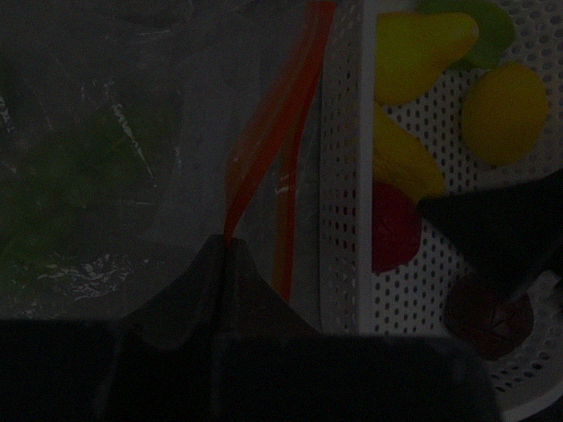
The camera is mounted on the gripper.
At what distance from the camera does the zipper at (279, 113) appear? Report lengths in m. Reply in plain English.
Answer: Its depth is about 0.142 meters.
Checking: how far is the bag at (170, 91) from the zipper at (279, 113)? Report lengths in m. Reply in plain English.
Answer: That's roughly 0.180 meters.
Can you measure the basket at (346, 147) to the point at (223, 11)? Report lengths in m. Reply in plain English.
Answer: About 0.135 meters apart.
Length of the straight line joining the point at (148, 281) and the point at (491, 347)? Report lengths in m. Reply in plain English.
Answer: The distance is about 0.283 meters.
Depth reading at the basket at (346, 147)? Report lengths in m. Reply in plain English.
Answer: About 0.288 meters from the camera.
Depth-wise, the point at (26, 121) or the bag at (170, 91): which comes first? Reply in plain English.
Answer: The point at (26, 121) is in front.
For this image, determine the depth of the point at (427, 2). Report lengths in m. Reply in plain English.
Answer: I'd say 0.364 meters.
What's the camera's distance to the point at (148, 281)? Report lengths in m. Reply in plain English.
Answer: 0.296 meters, roughly.
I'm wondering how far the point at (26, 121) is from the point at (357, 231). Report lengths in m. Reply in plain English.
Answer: Roughly 0.210 meters.
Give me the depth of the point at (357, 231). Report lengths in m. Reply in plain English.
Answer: Depth: 0.268 meters.
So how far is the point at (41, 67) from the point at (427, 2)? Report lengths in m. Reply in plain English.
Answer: About 0.297 meters apart.
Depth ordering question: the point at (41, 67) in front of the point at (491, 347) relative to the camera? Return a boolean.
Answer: true
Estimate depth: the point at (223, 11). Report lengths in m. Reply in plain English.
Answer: Depth: 0.314 meters.
